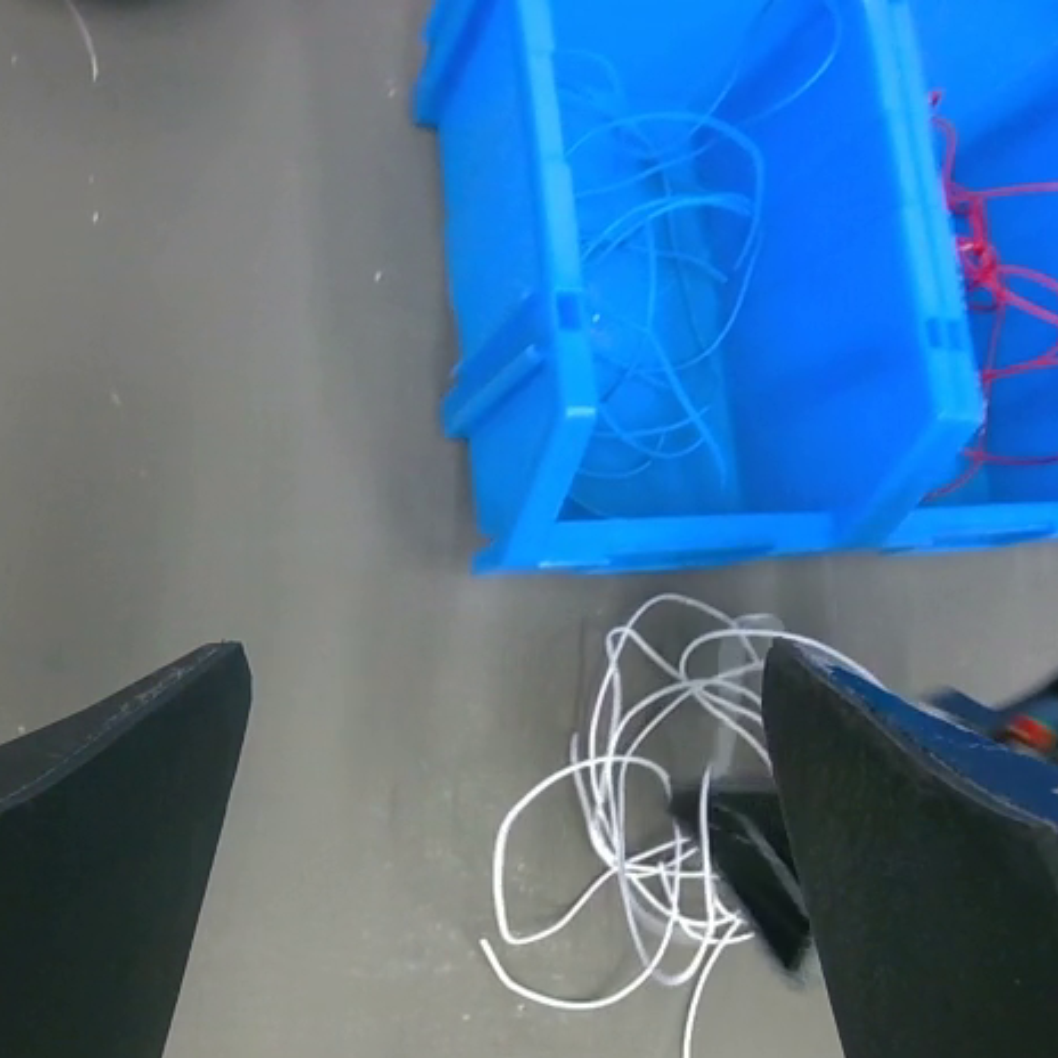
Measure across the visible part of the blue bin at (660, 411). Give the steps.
Physical size ≈ 18.5 cm
Edge pixels: (451, 293), (953, 251)
Apparent size = sqrt((953 - 451)^2 + (293 - 251)^2) = 504 px
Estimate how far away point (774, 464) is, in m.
0.38
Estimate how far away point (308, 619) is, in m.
0.33
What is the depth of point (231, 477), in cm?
32.4
